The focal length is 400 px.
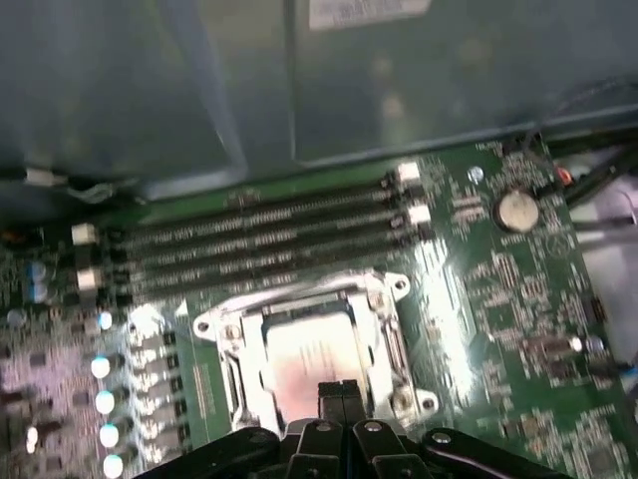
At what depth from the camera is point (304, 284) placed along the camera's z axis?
18.6 cm

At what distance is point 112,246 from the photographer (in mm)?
179

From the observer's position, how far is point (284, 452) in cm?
10.2

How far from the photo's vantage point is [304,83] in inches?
4.78

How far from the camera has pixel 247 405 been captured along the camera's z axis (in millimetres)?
173

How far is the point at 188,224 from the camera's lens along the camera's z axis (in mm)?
188

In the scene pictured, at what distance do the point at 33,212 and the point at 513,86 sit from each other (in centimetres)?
20.8

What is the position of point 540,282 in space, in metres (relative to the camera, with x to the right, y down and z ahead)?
(0.111, 0.019, 0.195)

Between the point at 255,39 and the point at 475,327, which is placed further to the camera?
the point at 475,327

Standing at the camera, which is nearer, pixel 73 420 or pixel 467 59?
pixel 467 59

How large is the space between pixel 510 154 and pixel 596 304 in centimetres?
8.5

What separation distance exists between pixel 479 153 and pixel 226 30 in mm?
153

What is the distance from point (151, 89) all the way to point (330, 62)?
5.1 cm

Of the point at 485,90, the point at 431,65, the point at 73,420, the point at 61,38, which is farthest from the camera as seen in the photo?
the point at 73,420

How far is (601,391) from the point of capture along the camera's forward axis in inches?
7.40

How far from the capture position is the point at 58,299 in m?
0.180

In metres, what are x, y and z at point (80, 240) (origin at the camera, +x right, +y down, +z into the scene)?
(-0.101, -0.001, 0.168)

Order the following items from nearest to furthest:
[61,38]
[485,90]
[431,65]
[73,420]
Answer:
[61,38] → [431,65] → [485,90] → [73,420]

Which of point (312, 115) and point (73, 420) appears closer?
point (312, 115)

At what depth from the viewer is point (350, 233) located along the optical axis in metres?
0.191

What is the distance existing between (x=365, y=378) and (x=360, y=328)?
0.073ft

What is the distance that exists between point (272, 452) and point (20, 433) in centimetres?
14.0

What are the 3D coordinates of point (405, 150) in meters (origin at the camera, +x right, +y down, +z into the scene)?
(0.044, -0.047, 0.197)
